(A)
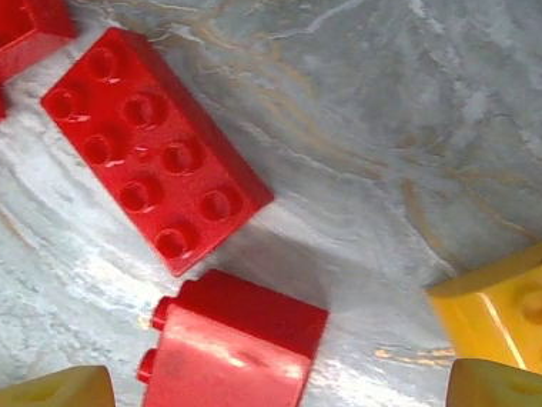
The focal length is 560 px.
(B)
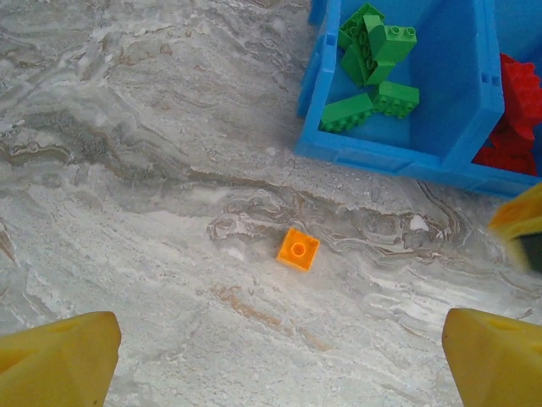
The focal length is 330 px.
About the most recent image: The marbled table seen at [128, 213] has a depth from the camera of 31.5 centimeters.
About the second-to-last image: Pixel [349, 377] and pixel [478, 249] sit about 5.3 centimeters from each other.
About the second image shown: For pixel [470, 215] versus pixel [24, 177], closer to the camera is pixel [24, 177].
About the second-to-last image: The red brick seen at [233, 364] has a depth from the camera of 13.9 centimeters.
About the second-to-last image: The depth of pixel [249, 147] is 16.2 centimeters.
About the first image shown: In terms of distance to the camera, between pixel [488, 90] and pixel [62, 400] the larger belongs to pixel [488, 90].
